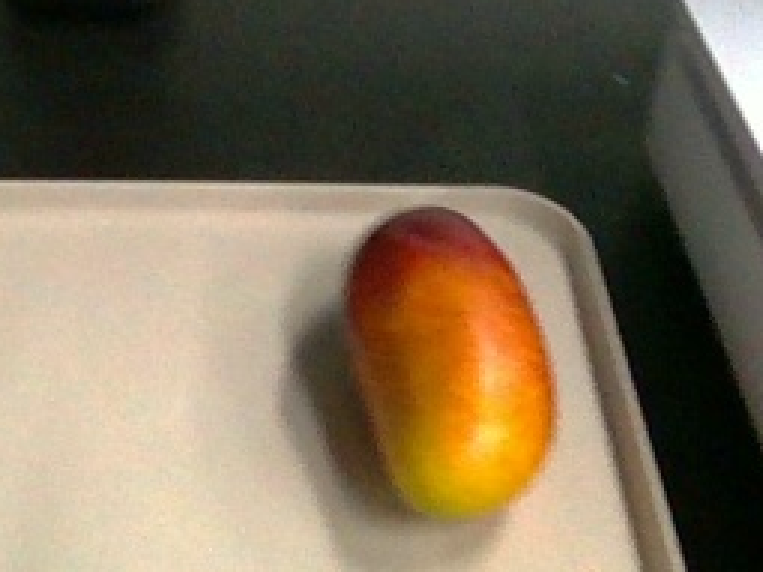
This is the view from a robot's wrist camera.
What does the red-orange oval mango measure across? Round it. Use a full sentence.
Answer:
From the image, the width of the red-orange oval mango is estimated at 6 cm.
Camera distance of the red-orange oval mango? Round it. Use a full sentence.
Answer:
The distance from the camera to the red-orange oval mango comes out to 36 cm.
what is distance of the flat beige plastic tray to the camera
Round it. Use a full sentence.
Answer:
The scene depth at the flat beige plastic tray is 40 cm.
